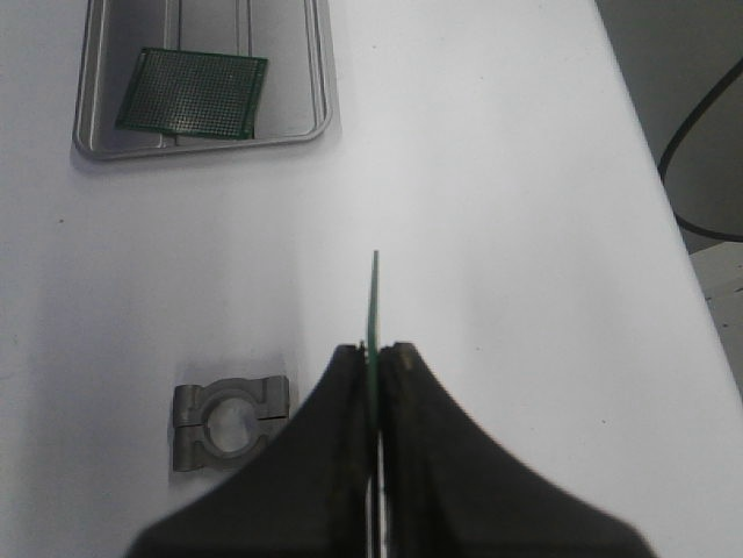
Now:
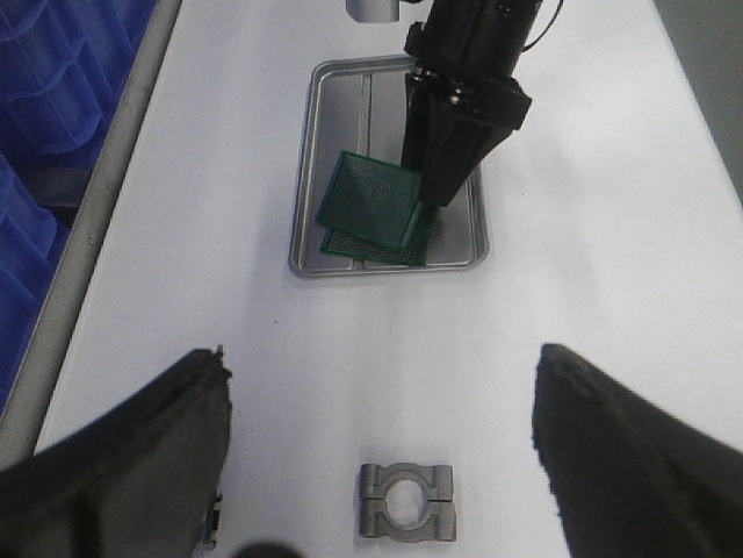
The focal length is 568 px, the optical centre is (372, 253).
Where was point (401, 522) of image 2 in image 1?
[225, 449]
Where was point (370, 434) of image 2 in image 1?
[188, 348]
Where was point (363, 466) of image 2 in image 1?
[177, 389]
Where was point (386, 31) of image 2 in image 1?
out of view
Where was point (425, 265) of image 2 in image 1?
[254, 138]
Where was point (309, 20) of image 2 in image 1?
out of view
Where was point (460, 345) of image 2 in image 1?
[299, 233]
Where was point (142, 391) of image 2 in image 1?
on the gripper
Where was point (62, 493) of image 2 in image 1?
on the gripper
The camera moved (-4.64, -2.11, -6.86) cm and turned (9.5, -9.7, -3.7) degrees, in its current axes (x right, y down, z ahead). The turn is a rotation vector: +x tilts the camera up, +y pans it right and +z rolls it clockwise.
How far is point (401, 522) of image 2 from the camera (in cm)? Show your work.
In image 1: (225, 449)
Lens distortion: small
Without the rotation = (225, 449) rotated by (-9.5, 9.7, 3.7) degrees = (302, 546)
Parallax in x = 302 - 401 = -99 px
Pixels from centre = 302 - 372 = -70 px
Depth = (focal length · move right - pixels from centre · move ahead) / parallax = (568 · (-4.64) - (-70) · (-6.86)) / (-99) = (-2635.52 - 480.2) / (-99) = -3115.72 / (-99) = 31.5 cm
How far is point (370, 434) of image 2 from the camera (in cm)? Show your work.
In image 1: (188, 348)
Lens distortion: small
Without the rotation = (188, 348) rotated by (-9.5, 9.7, 3.7) degrees = (276, 433)
Parallax in x = 276 - 370 = -94 px
Pixels from centre = 276 - 372 = -96 px
Depth = (focal length · move right - pixels from centre · move ahead) / parallax = (568 · (-4.64) - (-96) · (-6.86)) / (-94) = (-2635.52 - 658.56) / (-94) = -3294.08 / (-94) = 35.0 cm
